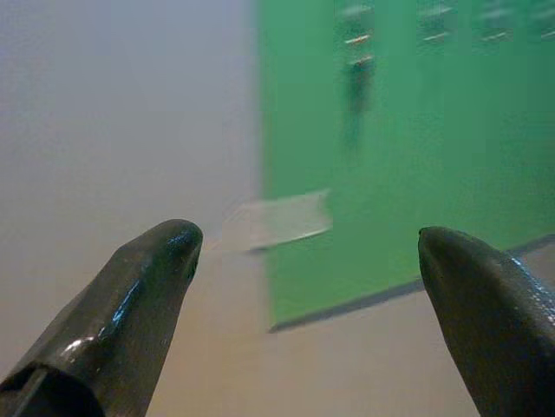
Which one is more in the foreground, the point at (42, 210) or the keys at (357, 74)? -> The point at (42, 210)
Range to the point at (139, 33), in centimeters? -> 24.0cm
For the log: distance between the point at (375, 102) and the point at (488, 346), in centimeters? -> 29.1cm
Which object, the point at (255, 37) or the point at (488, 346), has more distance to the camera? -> The point at (255, 37)
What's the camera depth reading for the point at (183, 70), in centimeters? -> 25.9cm
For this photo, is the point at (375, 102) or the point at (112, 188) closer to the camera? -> The point at (112, 188)
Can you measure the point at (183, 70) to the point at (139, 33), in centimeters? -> 3.6cm
